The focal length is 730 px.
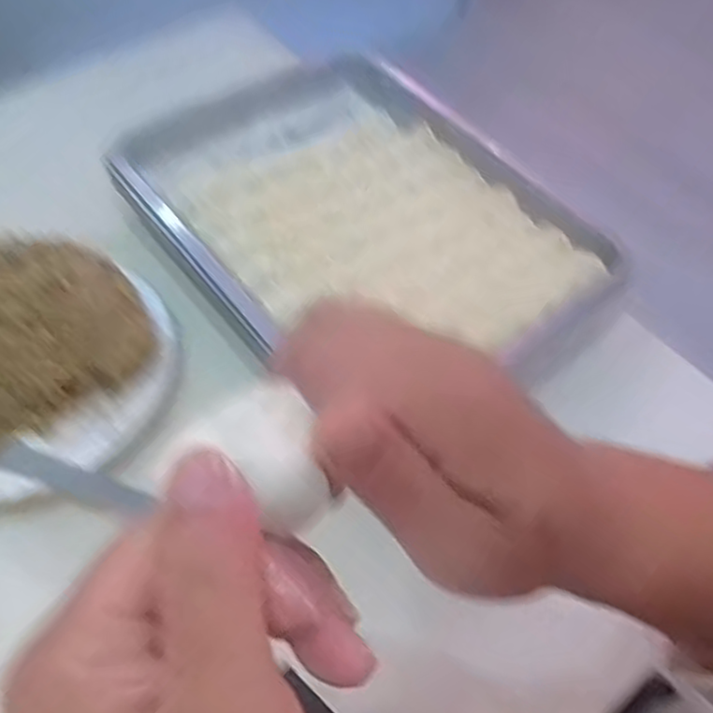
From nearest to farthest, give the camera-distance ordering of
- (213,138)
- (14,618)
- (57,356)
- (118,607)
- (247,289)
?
1. (118,607)
2. (14,618)
3. (57,356)
4. (247,289)
5. (213,138)

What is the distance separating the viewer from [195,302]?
59.9cm

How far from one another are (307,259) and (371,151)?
0.138 meters

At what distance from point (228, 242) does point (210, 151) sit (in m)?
0.138

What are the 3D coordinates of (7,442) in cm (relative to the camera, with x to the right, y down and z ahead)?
(-24.2, 5.9, 51.2)

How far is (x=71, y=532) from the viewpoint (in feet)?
1.610

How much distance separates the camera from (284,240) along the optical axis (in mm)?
597

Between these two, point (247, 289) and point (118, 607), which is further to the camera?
point (247, 289)

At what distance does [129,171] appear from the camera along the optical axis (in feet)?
2.013

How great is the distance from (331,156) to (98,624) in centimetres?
55.3

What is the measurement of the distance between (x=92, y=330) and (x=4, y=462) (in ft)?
0.351

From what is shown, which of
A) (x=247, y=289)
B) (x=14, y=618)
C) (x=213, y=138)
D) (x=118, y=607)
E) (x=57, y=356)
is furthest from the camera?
(x=213, y=138)

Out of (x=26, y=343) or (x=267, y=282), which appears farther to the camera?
(x=267, y=282)

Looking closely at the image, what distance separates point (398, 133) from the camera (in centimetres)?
67.0

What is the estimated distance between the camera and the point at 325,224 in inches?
24.10

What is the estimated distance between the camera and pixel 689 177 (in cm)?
185.0

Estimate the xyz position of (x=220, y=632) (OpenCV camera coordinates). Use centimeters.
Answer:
(-2.8, 5.6, 14.9)

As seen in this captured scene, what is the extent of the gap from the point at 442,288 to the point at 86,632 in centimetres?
45.1

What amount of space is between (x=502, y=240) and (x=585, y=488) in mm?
389

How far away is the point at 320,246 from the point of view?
0.596 meters

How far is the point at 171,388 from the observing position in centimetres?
53.7

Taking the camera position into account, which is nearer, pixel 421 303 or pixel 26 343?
pixel 26 343

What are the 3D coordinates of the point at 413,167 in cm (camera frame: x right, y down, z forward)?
(5.1, -16.8, 64.8)
